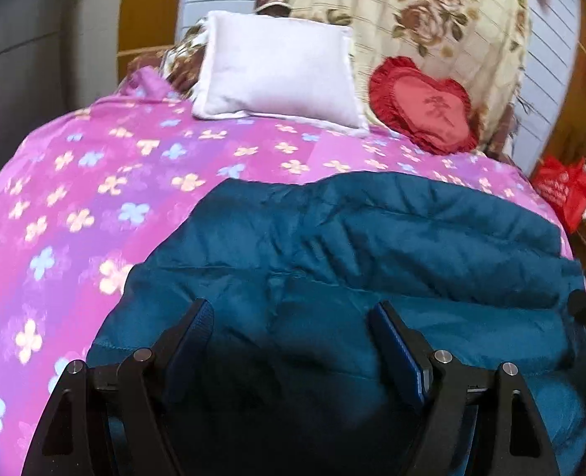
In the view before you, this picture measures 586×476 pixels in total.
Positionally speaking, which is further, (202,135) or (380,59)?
(380,59)

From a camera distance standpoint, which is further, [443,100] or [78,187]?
[443,100]

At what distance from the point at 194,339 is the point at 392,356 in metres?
0.07

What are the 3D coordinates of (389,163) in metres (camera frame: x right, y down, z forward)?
(0.186, -0.144, 0.457)

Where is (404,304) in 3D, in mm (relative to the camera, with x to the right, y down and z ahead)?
(57, 34, 120)

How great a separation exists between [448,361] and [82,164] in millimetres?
465

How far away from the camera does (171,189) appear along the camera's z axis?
28.4 centimetres

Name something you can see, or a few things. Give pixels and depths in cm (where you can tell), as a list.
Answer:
- teal jacket (357, 252)
- bed (87, 203): 24.0 cm

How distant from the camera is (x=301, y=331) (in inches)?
4.23

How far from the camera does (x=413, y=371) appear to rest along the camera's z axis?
6.7 cm

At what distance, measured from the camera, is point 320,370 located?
0.309ft

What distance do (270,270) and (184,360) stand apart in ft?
0.25

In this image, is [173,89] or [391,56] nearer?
[173,89]

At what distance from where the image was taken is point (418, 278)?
12.7 cm

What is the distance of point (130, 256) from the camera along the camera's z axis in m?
0.20

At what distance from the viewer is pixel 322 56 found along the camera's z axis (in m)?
0.54

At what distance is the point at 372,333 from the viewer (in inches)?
4.11

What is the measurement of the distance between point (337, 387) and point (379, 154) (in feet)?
1.57
